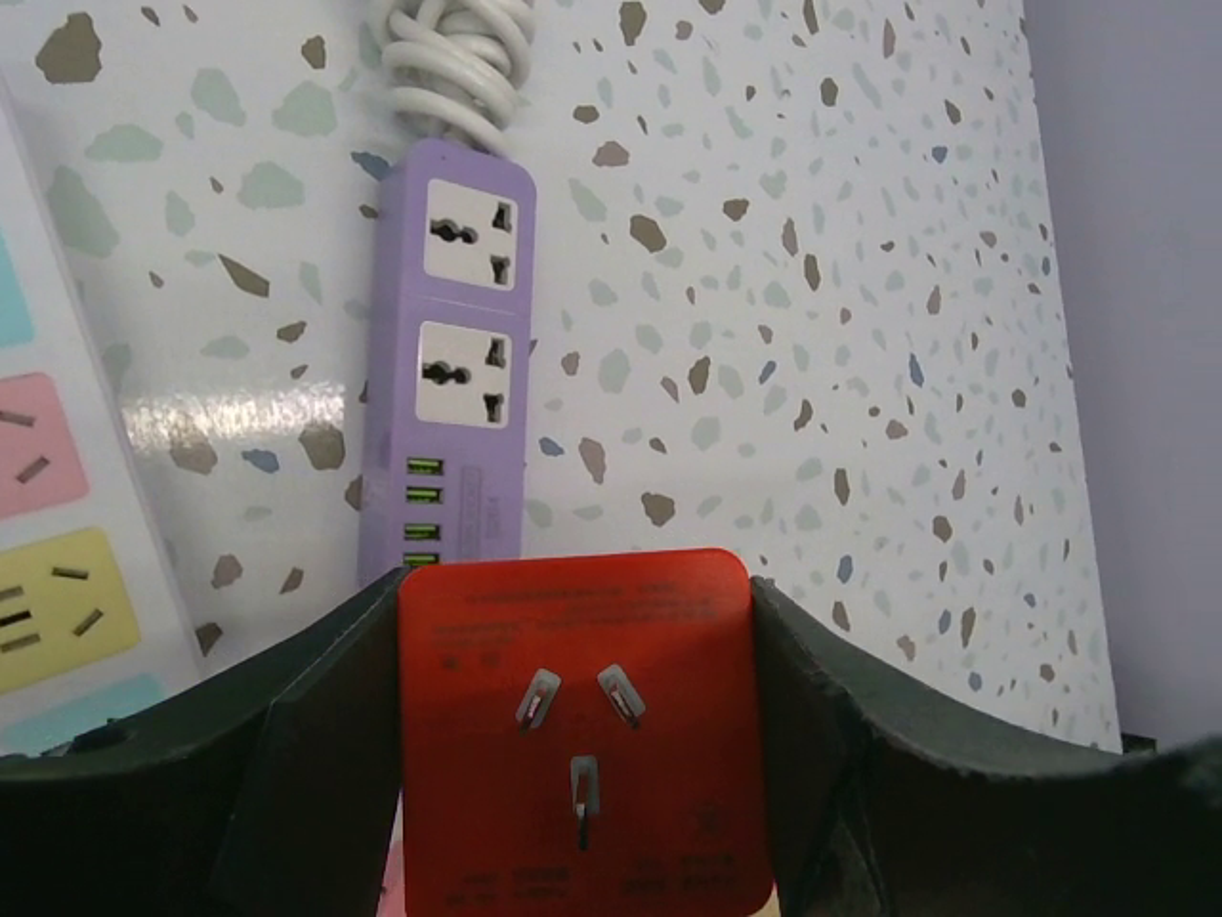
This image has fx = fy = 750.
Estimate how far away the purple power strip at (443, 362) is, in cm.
25.8
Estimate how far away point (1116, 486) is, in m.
0.590
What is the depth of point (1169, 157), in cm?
54.1
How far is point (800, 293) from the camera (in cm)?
40.6
